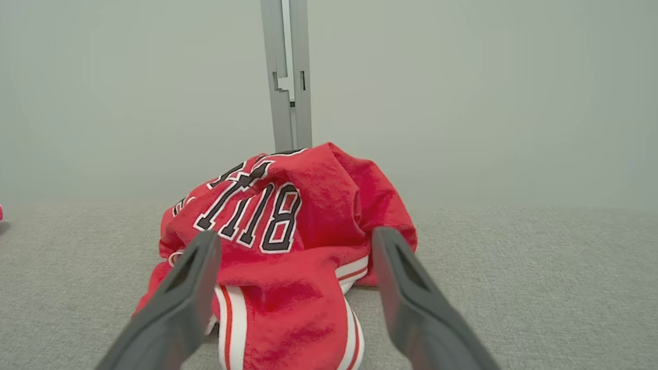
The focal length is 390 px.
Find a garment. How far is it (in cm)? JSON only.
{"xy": [294, 208], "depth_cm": 31.1}
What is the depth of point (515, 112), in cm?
67.9
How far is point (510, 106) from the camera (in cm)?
67.6
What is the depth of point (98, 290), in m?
0.36
